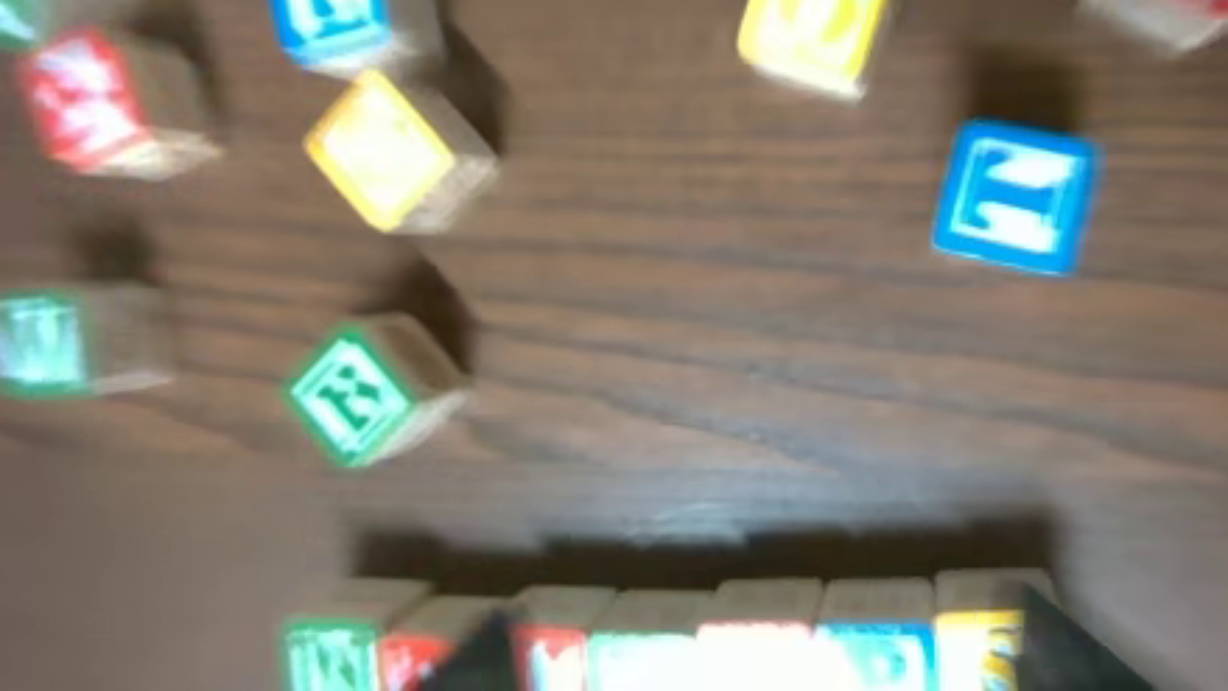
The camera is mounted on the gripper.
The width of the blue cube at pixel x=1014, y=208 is 32 millimeters.
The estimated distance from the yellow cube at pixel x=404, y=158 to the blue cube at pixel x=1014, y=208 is 152 millimeters.
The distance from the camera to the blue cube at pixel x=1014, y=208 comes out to 205 millimeters.
